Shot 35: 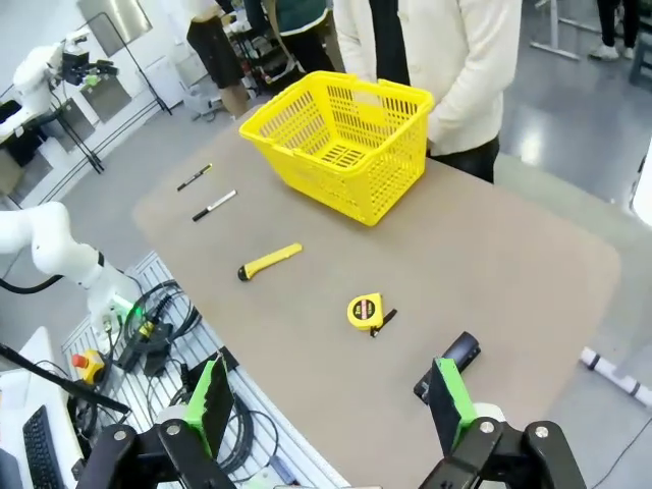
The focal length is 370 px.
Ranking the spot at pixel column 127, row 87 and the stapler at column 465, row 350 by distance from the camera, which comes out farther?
the spot at pixel column 127, row 87
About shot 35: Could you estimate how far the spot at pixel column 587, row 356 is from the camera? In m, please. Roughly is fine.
1.19 m
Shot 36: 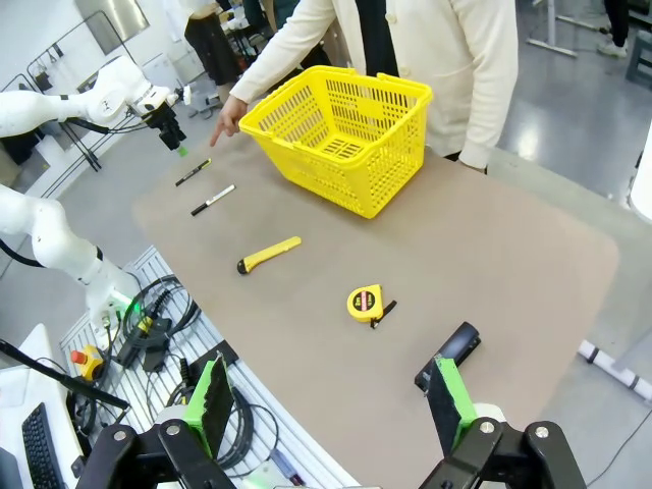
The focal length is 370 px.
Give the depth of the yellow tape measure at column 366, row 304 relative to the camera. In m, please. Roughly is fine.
0.61 m
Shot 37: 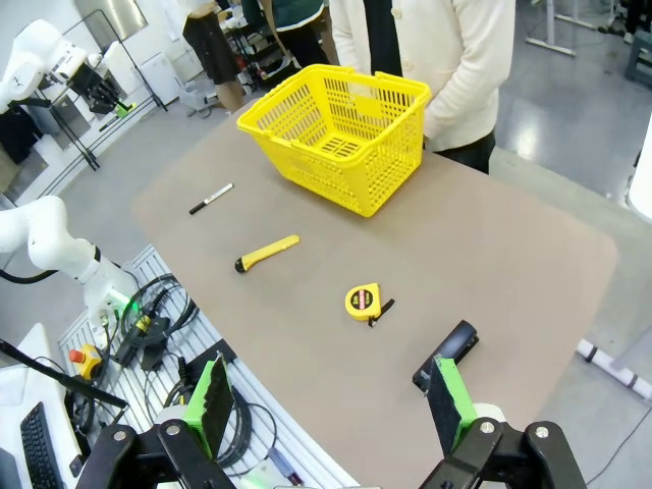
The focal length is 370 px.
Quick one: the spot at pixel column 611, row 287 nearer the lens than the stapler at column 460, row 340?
no
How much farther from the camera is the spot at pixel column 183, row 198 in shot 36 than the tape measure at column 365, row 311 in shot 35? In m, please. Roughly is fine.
0.38 m
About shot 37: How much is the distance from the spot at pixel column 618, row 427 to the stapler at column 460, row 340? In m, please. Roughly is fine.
1.21 m
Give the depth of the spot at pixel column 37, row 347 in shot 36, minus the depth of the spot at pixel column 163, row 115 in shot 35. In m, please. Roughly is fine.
-2.92 m
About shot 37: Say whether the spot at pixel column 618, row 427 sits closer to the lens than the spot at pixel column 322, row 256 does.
no
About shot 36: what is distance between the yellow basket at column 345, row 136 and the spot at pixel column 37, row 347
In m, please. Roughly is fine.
1.19 m
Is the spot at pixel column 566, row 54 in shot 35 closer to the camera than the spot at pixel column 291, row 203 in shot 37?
no
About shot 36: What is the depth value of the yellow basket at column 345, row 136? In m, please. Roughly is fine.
0.91 m
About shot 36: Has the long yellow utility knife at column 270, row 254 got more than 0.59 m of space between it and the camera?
yes
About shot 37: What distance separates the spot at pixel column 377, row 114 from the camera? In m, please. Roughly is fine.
0.78 m
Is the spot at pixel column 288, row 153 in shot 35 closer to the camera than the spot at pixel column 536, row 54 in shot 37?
yes
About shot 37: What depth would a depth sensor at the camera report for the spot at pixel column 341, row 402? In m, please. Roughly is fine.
0.54 m
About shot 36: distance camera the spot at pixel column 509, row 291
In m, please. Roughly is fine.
0.56 m
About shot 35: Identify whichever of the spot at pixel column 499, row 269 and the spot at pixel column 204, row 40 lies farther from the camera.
the spot at pixel column 204, row 40
